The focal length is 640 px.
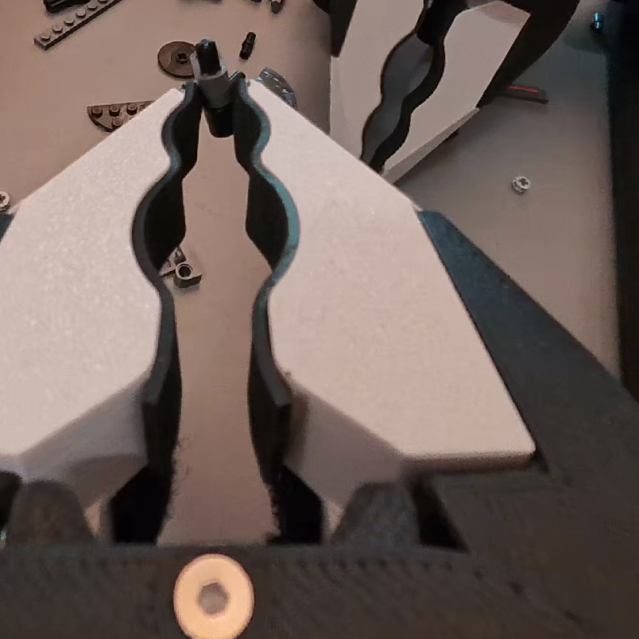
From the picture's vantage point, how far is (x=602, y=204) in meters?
0.334

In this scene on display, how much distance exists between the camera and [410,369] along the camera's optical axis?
0.078 m

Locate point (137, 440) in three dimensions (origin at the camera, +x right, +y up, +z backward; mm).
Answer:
(-21, -12, -75)

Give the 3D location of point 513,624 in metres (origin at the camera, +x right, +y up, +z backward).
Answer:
(0.013, -0.021, -0.058)

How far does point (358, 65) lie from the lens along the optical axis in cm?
24.3

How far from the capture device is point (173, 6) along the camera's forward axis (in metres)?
0.304

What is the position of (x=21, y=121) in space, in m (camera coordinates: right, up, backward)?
(-0.132, 0.087, -0.254)

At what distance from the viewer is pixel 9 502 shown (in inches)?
2.48

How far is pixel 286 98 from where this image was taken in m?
0.299

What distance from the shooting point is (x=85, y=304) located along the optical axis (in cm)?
7.8

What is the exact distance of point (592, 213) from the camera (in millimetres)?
329

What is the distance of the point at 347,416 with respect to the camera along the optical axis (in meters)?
0.073
